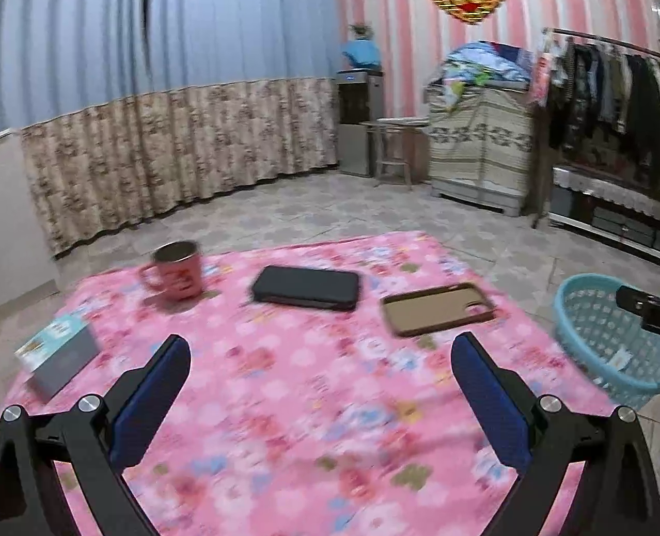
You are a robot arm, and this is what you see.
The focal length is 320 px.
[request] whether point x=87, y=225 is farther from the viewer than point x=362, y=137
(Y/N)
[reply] N
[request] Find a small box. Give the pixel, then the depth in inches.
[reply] x=58, y=351, 11 inches
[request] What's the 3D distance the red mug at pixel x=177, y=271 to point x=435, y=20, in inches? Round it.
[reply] 114
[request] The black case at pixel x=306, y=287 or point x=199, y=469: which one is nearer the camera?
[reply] point x=199, y=469
